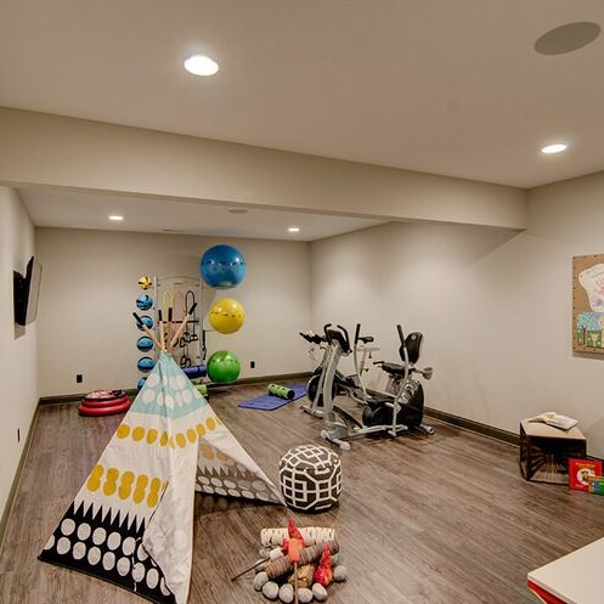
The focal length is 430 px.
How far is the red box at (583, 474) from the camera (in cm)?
349.6
